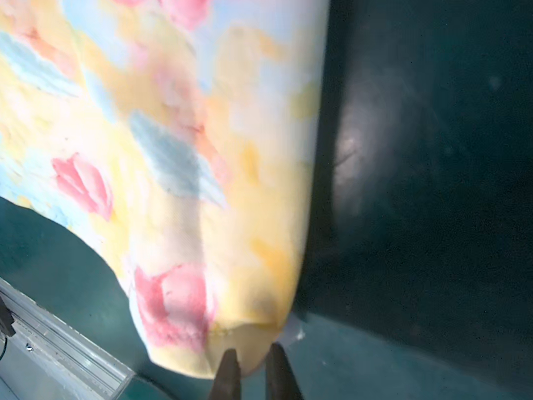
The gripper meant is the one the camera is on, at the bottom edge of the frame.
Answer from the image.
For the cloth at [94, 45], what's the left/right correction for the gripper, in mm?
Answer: left by 34
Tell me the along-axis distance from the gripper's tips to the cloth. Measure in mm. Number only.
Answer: 20
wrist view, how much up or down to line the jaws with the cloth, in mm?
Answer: up by 79
